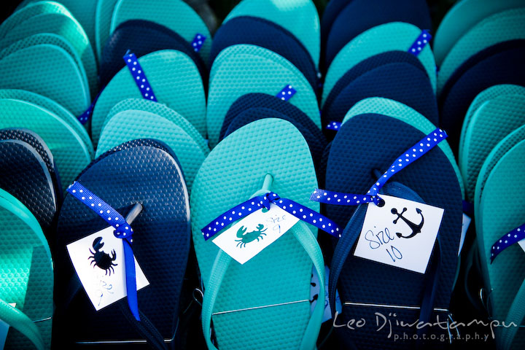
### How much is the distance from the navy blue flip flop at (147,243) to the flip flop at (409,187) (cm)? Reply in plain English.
The segment joining the navy blue flip flop at (147,243) and the flip flop at (409,187) has a length of 20.3 cm.

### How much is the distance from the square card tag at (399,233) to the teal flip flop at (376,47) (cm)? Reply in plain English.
The segment joining the square card tag at (399,233) and the teal flip flop at (376,47) has a length of 18.9 cm.

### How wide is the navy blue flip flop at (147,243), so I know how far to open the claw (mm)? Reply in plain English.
Side to side, the width of the navy blue flip flop at (147,243) is about 100 mm.

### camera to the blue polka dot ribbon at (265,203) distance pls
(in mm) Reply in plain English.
The distance between the lens and the blue polka dot ribbon at (265,203) is 371 mm.

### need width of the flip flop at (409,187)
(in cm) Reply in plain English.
In reality, the flip flop at (409,187) is 10.2 cm wide.

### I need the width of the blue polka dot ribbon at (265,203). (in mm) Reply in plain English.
The blue polka dot ribbon at (265,203) is approximately 12 mm in width.

